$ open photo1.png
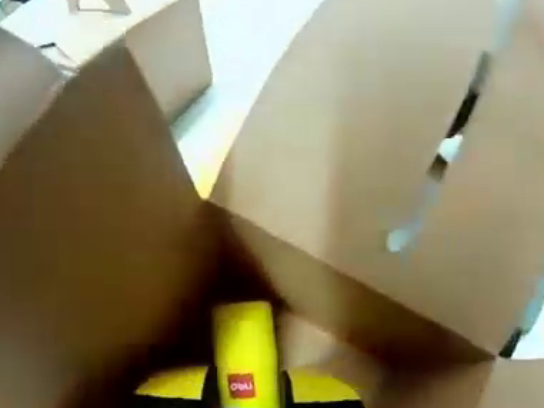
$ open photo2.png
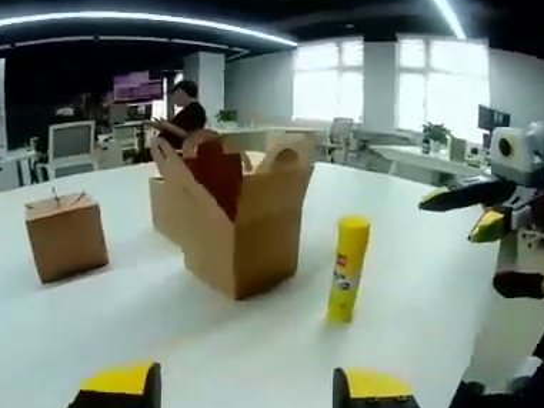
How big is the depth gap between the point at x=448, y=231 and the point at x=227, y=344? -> 0.278 meters.
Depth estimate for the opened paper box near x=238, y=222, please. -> 0.263 meters.
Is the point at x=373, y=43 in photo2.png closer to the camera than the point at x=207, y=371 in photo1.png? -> No.
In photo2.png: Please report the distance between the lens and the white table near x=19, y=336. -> 0.185 meters.
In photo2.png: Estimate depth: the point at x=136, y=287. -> 0.293 meters.
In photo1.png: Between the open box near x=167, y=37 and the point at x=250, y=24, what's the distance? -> 0.153 meters.
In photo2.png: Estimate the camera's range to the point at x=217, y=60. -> 5.915 meters.
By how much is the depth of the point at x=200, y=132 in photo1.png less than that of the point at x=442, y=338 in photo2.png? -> 0.031 meters.
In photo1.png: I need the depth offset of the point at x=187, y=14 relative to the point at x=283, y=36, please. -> -0.105 meters.
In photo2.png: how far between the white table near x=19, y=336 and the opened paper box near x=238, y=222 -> 0.241 meters.
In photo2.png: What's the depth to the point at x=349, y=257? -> 0.241 meters.
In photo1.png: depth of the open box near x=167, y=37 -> 0.154 meters.
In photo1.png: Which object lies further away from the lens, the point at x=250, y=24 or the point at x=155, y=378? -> The point at x=250, y=24.
